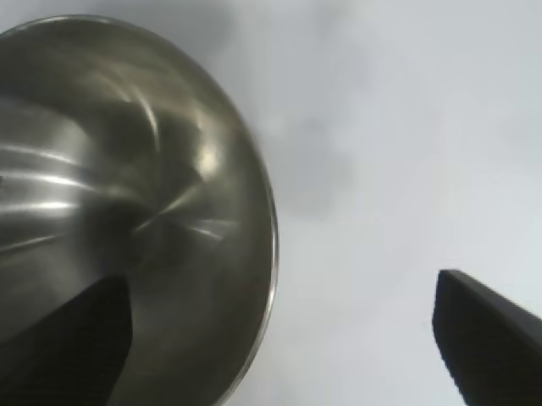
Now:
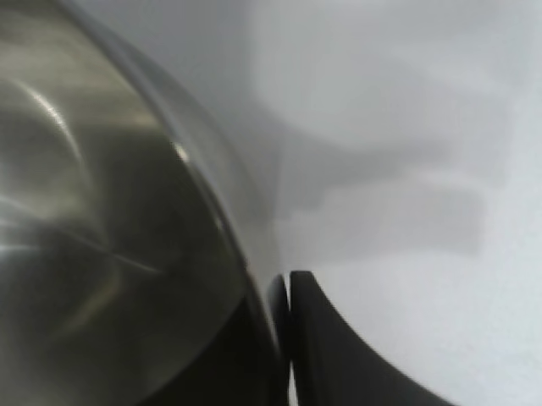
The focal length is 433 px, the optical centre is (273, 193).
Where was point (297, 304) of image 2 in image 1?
on the gripper
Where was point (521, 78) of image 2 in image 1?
[266, 106]
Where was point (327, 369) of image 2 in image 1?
on the gripper
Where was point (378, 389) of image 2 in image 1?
on the gripper
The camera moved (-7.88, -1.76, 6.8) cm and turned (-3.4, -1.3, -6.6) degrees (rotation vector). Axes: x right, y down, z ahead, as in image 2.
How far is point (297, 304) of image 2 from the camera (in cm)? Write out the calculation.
Match in image 1: it moves with the camera, so can't triangulate
Depth by eye ≈ 9.8 cm
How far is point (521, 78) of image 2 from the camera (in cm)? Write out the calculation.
Match in image 1: (266, 106)
Lens distortion: small
Corrected for the turn = (266, 106) rotated by (3.4, 1.3, 6.6) degrees = (287, 79)
Parallax in x = 287 - 521 = -234 px
Pixels from centre = 287 - 273 = 14 px
Depth = (focal length × move right - pixels from centre × move ahead) / parallax = (433 × (-7.88) - 14 × 6.8) / (-234) = (-3412.04 - 95.2) / (-234) = -3507.24 / (-234) = 15.0 cm
